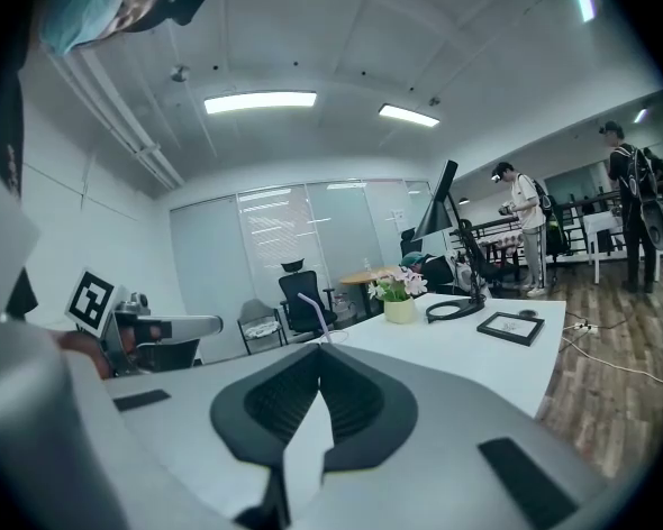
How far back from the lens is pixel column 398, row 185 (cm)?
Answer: The camera is 328.5 centimeters from pixel column 398, row 185.
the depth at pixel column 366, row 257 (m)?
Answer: Somewhere near 2.894 meters.
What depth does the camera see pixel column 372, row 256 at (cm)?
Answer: Looks like 292.8 centimeters.
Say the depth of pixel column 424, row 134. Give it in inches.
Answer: I'd estimate 127.8 inches.
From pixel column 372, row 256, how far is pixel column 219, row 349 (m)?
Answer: roughly 2.869 meters
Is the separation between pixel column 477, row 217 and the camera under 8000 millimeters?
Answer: yes
